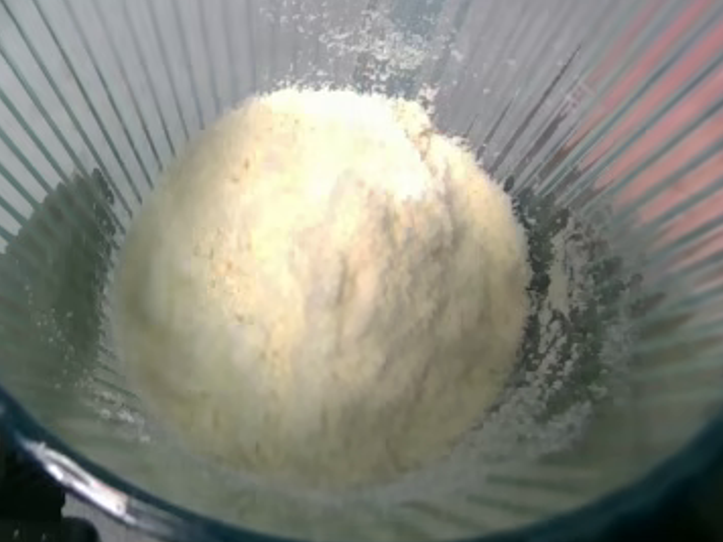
Prompt: powder visible?
Response: yep

Prompt: Give a pixel on the cup, and its distance along the optical axis in inches. Don't guess: give "missing" if it isn't shown.
Response: (358, 218), 5.1 inches

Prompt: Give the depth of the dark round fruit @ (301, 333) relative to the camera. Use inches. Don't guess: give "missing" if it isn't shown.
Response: missing

